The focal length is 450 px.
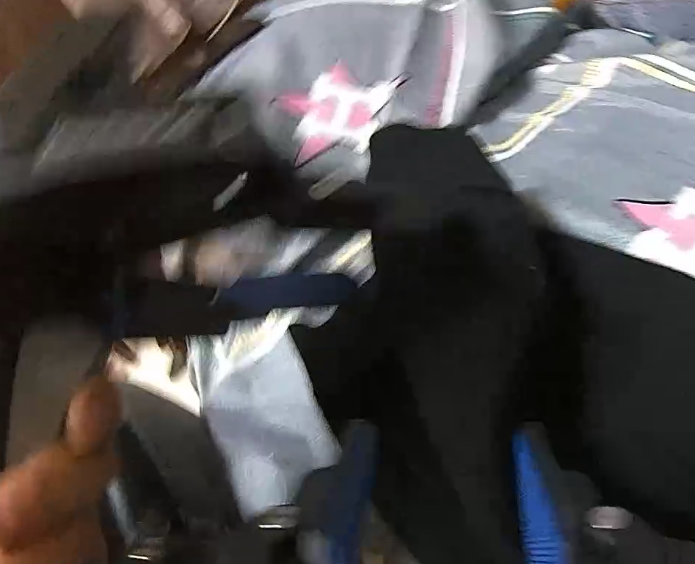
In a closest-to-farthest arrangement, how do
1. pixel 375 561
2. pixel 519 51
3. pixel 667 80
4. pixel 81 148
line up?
1. pixel 81 148
2. pixel 375 561
3. pixel 667 80
4. pixel 519 51

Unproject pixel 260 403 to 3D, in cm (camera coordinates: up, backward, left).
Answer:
(-7.0, -25.9, 5.4)

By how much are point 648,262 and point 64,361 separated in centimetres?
21.3

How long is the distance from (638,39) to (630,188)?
242 millimetres

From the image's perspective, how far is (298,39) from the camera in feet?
1.215

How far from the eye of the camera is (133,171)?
8.6cm

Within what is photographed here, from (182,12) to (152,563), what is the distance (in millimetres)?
576

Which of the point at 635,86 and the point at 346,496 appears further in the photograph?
the point at 635,86

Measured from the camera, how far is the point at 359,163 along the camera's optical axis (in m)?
0.325

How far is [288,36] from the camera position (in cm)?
37.6

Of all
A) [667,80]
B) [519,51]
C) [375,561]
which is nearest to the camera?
[375,561]

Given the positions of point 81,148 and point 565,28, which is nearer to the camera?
point 81,148

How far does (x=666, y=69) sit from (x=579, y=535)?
0.336 metres

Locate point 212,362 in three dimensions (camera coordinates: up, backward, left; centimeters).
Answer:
(-5.6, -31.1, 9.8)

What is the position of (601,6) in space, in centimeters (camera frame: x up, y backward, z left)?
(29.2, -34.6, -24.1)

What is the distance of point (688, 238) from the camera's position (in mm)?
162

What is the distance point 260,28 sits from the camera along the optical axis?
407 millimetres

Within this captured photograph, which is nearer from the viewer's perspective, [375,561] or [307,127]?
[375,561]

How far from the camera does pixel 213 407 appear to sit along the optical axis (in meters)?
0.277

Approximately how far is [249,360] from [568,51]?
0.371 metres

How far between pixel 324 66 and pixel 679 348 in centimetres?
33.5

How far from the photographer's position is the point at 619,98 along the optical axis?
25.6cm

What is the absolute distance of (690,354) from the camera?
0.127m
